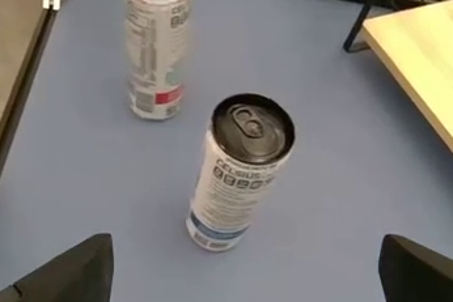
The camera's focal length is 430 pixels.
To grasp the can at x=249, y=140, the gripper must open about 5 centimeters.
